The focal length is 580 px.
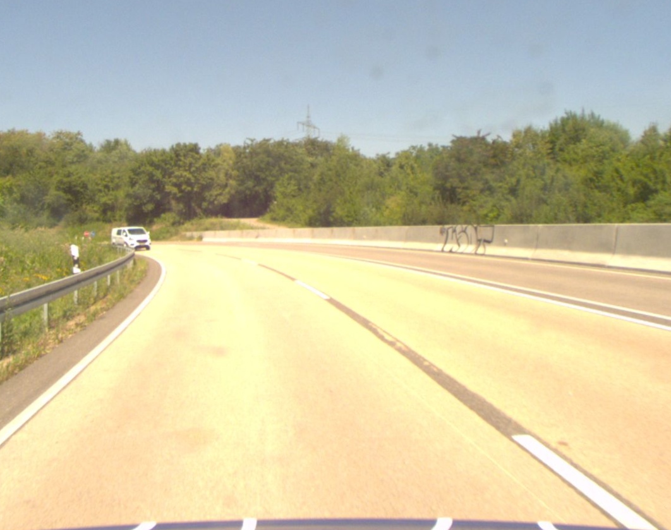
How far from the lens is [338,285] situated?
1497 cm

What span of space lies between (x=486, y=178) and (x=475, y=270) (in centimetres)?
3332

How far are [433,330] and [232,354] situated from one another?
10.2 ft

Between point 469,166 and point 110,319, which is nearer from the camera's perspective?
point 110,319

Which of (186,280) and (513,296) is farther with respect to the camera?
(186,280)

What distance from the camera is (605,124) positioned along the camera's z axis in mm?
62531

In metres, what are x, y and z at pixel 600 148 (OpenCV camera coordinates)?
(22.92, -10.50, 54.67)

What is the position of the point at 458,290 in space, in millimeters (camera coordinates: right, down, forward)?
(2600, 547, 13417)

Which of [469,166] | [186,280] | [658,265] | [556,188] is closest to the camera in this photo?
[658,265]

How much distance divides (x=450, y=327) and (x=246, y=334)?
121 inches

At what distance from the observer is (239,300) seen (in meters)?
12.8

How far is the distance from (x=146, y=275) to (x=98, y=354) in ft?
42.7

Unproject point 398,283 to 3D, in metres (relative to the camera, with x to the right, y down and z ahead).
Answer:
(1.45, 0.45, 14.98)

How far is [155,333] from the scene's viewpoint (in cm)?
896

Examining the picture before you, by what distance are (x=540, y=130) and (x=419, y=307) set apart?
56.8m

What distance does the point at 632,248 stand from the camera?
51.6 ft

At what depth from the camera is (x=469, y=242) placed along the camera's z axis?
23.9 metres

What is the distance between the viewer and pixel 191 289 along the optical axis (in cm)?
1543

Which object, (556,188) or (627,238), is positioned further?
(556,188)

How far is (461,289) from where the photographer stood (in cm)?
1354

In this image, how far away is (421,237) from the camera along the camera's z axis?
28.2m

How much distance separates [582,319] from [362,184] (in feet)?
219

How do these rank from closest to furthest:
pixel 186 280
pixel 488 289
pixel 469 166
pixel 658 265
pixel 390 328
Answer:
pixel 390 328
pixel 488 289
pixel 658 265
pixel 186 280
pixel 469 166
